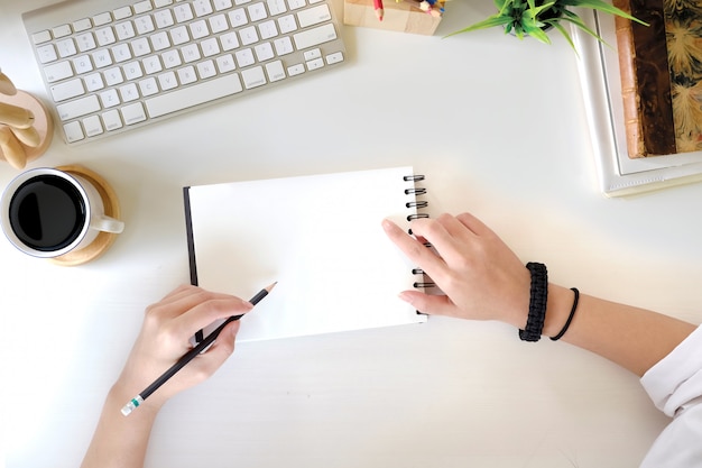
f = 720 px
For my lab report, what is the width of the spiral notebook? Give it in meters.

0.212

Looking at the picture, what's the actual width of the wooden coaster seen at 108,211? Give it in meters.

0.085

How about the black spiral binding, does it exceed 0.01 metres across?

Yep

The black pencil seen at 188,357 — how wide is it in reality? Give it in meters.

0.007

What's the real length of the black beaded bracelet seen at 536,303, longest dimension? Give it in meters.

0.074

